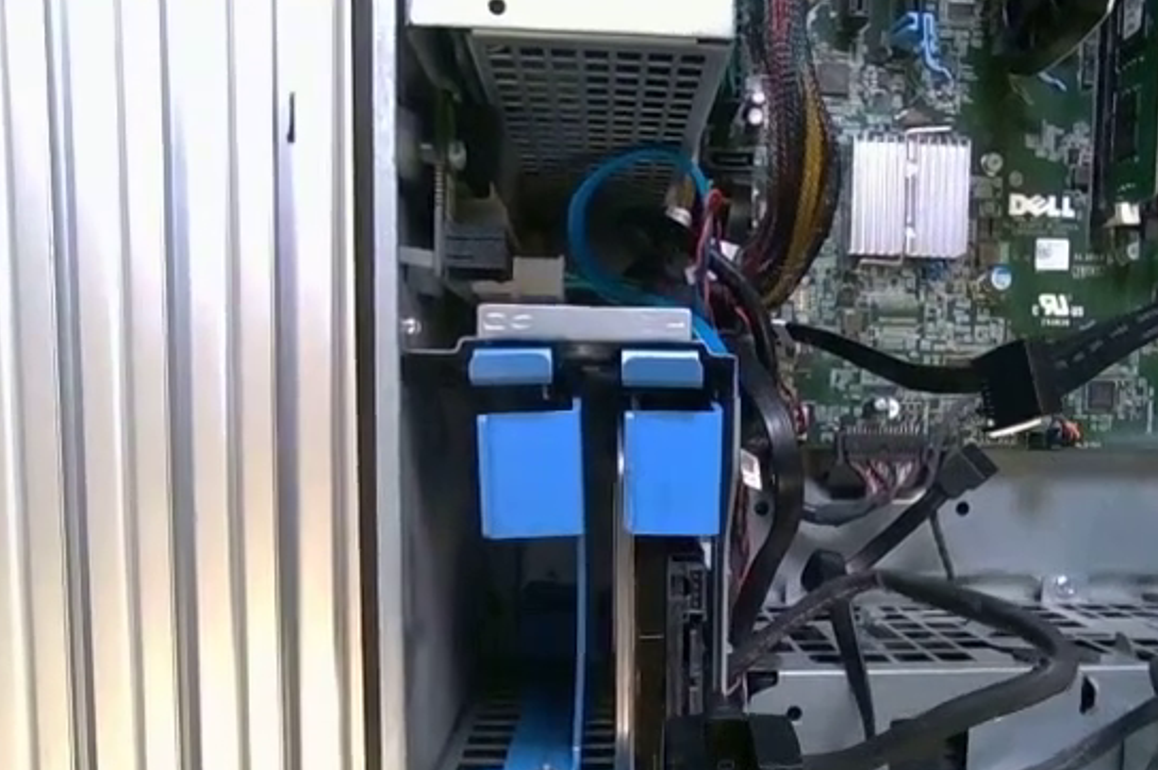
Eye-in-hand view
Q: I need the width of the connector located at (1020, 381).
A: 0.013 m
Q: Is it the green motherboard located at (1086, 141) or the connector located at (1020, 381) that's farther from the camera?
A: the green motherboard
